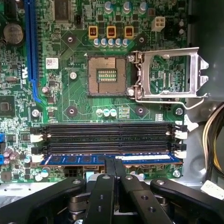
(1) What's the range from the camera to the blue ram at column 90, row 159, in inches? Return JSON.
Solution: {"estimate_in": 7.2}
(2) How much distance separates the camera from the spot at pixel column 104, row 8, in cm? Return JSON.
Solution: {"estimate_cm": 19.1}
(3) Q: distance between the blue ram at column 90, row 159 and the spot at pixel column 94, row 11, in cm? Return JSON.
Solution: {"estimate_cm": 15.2}
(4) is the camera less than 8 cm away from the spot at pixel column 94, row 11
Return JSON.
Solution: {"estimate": false}
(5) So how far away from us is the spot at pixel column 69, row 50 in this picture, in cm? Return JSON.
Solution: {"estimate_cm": 19.1}
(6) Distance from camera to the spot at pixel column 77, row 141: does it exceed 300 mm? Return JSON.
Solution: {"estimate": false}
